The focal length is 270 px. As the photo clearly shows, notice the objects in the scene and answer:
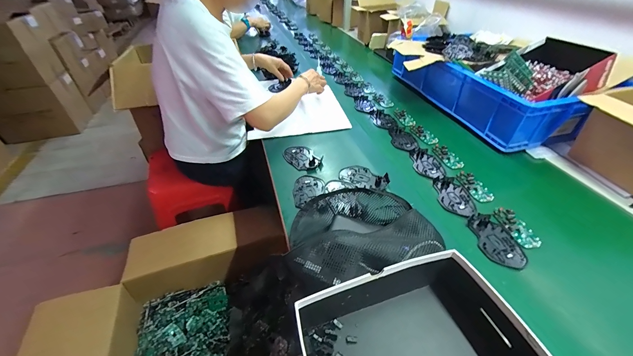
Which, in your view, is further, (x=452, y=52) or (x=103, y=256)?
(x=103, y=256)

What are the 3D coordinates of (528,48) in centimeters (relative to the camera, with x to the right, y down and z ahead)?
(60.7, -37.0, 76.7)

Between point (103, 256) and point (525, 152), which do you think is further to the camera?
point (103, 256)

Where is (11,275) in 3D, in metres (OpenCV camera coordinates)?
(-1.206, 0.385, 1.062)

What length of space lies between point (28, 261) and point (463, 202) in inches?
65.30

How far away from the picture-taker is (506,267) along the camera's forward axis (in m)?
0.47

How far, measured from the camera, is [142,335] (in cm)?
77.2

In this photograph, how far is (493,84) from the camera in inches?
27.84

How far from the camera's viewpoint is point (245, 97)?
673 millimetres

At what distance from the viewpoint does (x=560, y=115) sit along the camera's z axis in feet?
2.16

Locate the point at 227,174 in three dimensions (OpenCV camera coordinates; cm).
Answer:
(-31.4, -1.2, 94.3)

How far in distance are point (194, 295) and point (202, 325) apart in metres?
0.10

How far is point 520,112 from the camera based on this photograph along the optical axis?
0.65 meters

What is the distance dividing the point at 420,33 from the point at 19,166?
2.30 m

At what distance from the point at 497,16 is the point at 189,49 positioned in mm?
1271

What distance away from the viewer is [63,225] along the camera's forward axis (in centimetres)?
143.7

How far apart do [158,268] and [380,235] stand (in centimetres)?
67.5

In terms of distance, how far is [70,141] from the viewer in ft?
5.74

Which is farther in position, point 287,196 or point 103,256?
point 103,256

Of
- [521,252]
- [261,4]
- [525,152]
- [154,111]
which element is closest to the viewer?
[521,252]

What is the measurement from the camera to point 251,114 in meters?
0.69

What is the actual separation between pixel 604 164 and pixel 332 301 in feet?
2.37

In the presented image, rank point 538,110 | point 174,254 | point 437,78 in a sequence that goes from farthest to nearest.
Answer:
point 437,78 → point 174,254 → point 538,110
